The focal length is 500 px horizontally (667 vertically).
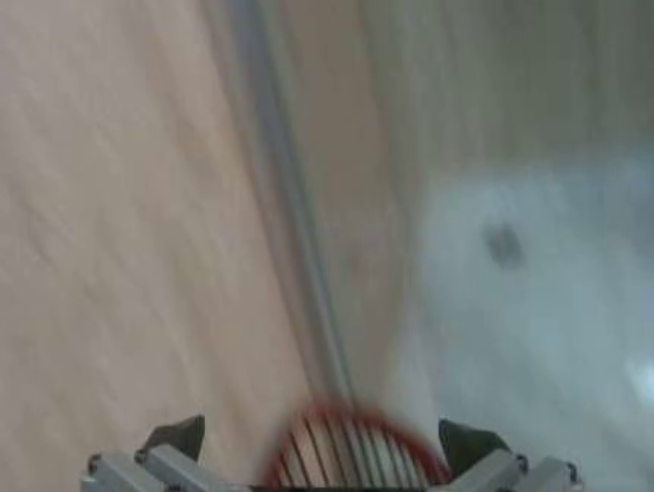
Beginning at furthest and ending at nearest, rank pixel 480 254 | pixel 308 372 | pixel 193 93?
pixel 308 372 > pixel 480 254 > pixel 193 93

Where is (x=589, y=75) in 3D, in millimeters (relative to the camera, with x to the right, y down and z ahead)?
(224, -109, 439)

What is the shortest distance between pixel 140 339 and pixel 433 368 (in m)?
0.360

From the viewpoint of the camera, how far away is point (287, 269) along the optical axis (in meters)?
0.563

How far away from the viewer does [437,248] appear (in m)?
0.543

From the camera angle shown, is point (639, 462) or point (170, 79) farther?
point (639, 462)

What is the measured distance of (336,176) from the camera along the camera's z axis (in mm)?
541

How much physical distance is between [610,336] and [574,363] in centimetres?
4.3

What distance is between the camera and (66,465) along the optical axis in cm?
30.7

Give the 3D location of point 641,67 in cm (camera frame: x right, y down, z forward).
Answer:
(25.8, -11.0, 42.6)

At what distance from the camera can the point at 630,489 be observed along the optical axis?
575 millimetres

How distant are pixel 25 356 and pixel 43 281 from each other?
36 millimetres

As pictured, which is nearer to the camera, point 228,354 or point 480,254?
point 228,354

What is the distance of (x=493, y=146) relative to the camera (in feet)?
1.594

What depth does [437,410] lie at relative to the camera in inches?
24.45

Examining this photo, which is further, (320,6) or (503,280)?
(503,280)

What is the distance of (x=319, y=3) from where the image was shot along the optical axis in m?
0.484

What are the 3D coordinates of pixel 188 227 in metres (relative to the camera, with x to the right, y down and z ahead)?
(-0.123, -0.013, 0.433)

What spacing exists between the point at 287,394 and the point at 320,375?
0.176ft

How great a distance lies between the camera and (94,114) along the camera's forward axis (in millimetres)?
346

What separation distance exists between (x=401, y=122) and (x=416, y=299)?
6.26 inches

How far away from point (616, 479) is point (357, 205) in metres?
0.380

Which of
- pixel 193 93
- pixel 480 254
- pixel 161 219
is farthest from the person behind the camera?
pixel 480 254
